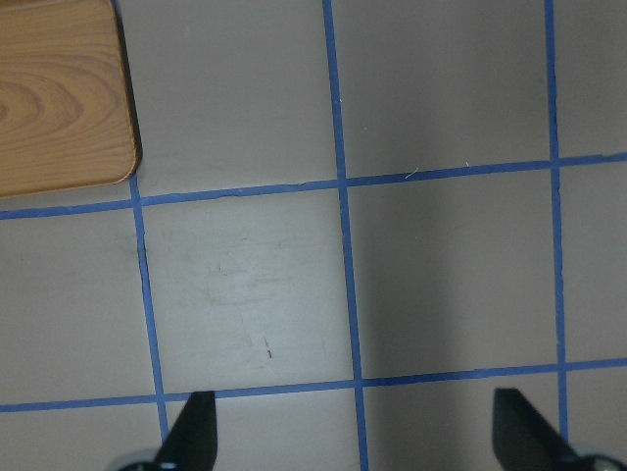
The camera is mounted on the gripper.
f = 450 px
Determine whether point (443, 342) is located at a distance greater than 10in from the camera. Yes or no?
yes
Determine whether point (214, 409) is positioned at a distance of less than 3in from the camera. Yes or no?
no
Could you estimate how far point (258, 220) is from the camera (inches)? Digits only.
20.8
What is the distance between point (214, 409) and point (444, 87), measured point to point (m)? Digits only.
0.460
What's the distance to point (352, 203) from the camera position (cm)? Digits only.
52.4
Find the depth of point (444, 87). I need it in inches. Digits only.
20.0
